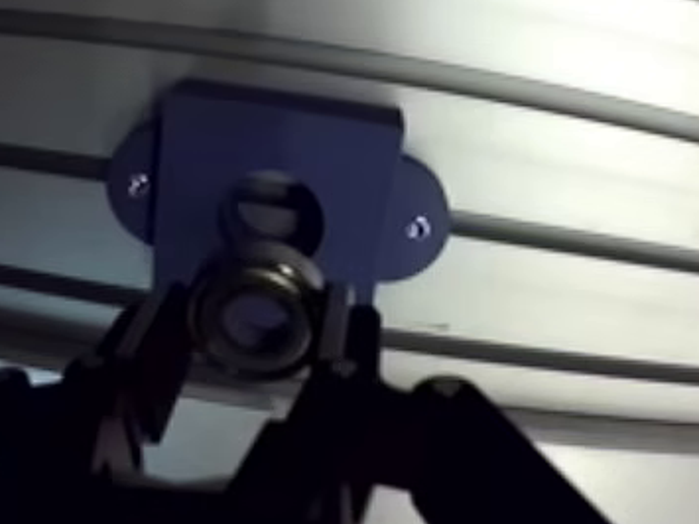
Of pixel (477, 365) and pixel (629, 62), which lies nearer to the camera?
=> Going with pixel (629, 62).
How far away does pixel (280, 34) sit from the point where this was shot?
=> Roughly 23.7 cm.
What's the distance to pixel (170, 154) from the camera position?
=> Roughly 23.1 cm from the viewpoint.
Depth reading at pixel (341, 365)?
=> Roughly 13.7 cm from the viewpoint.
What's the depth to pixel (430, 152)?
=> 25.3 cm, roughly.
